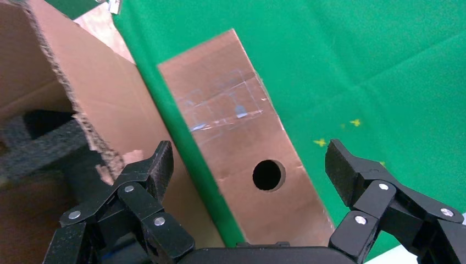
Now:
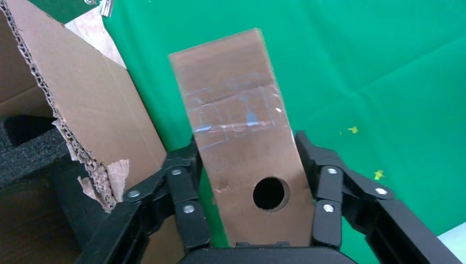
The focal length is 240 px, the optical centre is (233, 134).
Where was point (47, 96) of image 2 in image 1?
[68, 91]
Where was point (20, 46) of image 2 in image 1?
[43, 46]
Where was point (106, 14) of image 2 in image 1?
[116, 11]
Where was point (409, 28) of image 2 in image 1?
[412, 22]
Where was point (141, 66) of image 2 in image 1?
[149, 62]
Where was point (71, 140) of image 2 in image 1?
[90, 132]
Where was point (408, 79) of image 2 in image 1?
[411, 72]
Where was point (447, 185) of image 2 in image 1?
[449, 176]
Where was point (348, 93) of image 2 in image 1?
[350, 86]
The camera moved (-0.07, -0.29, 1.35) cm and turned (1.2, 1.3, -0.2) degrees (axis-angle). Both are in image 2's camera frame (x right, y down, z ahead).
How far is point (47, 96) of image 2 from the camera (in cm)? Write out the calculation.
Match in image 1: (68, 91)
Lens distortion: small
Corrected for the turn = (68, 91) rotated by (-1.2, -1.3, 0.2) degrees = (61, 95)
Parallax in x = 61 - 47 = 14 px
Pixels from centre = 61 - 233 = -172 px
Depth = (focal length * move right - pixels from centre * move ahead) / parallax = (240 * (-0.07) - (-172) * 1.35) / 14 = (-16.8 - (-232.2)) / 14 = 215.4 / 14 = 15.4 cm
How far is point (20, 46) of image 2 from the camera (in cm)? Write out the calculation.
Match in image 1: (43, 46)
Lens distortion: small
Corrected for the turn = (43, 46) rotated by (-1.2, -1.3, 0.2) degrees = (36, 49)
Parallax in x = 36 - 20 = 16 px
Pixels from centre = 36 - 233 = -197 px
Depth = (focal length * move right - pixels from centre * move ahead) / parallax = (240 * (-0.07) - (-197) * 1.35) / 16 = (-16.8 - (-265.95)) / 16 = 249.15 / 16 = 15.6 cm
